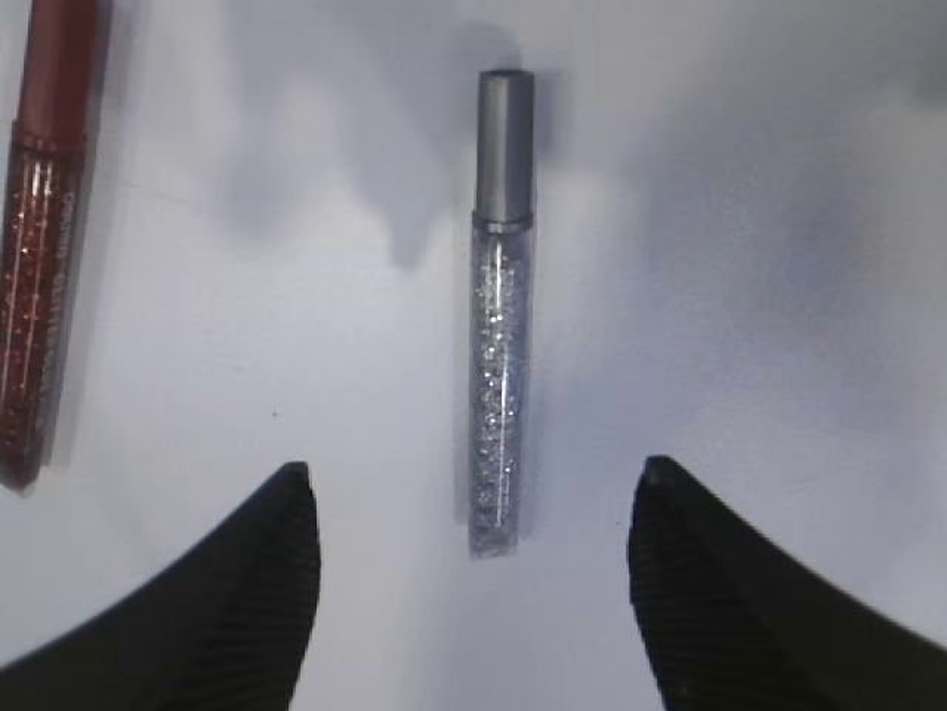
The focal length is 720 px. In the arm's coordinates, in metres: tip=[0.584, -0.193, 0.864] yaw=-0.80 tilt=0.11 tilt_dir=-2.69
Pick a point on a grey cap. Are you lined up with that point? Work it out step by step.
Grey cap: pixel (505, 107)
Going straight down, the gripper lands at: (473, 315)
Gap right in the picture ≈ 0.005 m
Gap up in the picture ≈ 0.047 m
Picture right, in the arm's axes = (cos(yaw), sin(yaw)) = (cos(-0.80), sin(-0.80)) = (0.697, -0.717)
Picture up, in the arm's axes = (-sin(yaw), cos(yaw)) = (0.717, 0.697)
Move = gap right × picture right + gap up × picture up = 0.005 × (0.697, -0.717) + 0.047 × (0.717, 0.697) = (0.037, 0.029) m
New position = tip + move = (0.584, -0.193) + (0.037, 0.029) = (0.621, -0.164) m
Distance to move = √(0.037² + 0.029²) = 0.047 m
Lined up (within 0.02 m)? 0.047 ≥ 0.02, so no
